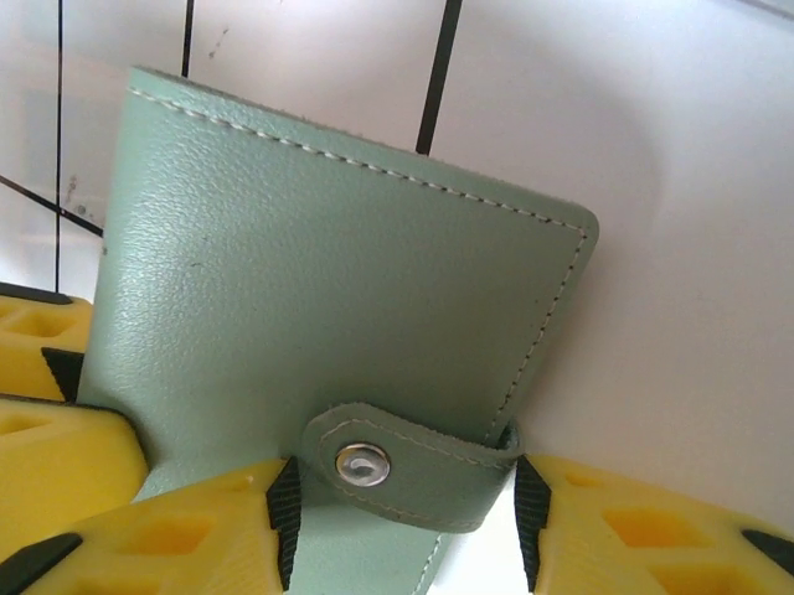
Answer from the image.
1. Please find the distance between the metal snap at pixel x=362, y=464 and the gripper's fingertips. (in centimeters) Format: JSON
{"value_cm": 1.5}
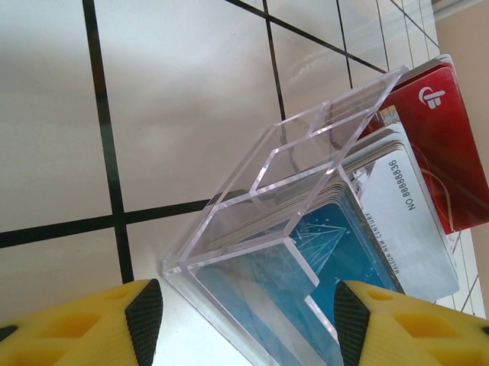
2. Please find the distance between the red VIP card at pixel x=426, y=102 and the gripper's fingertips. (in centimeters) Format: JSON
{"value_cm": 10.7}
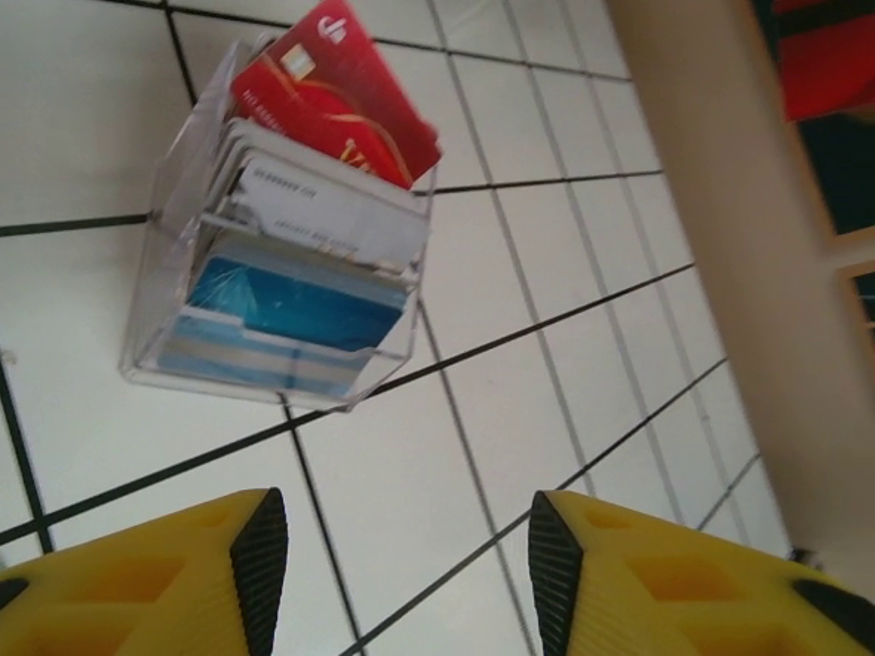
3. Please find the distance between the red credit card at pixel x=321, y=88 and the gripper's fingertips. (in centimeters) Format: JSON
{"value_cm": 17.8}
